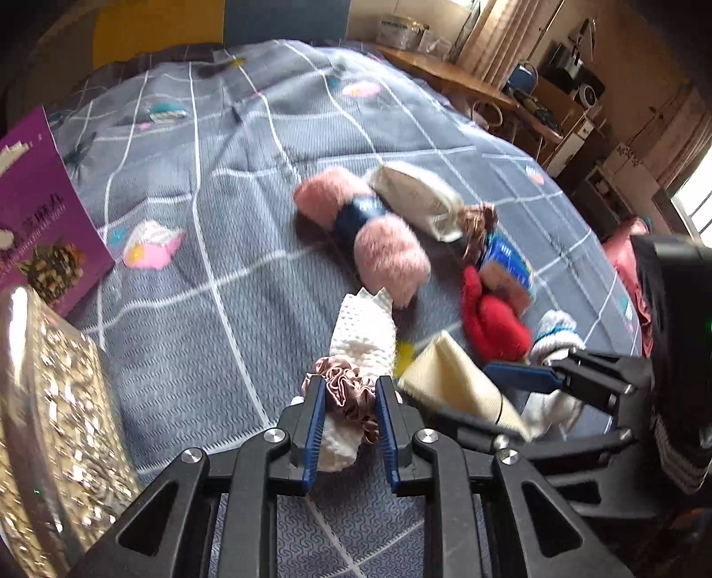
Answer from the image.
Estimate the distance that separates the spot at (480, 202) and the spot at (430, 83). [centimeters]
64.2
Estimate the distance that separates the spot at (288, 235) and the spot at (572, 366). [centimeters]
22.7
Estimate the distance that separates the spot at (575, 303) and the spot at (217, 260). [centimeters]
40.1
Is the spot at (572, 366) less than 6 cm from the camera?
no
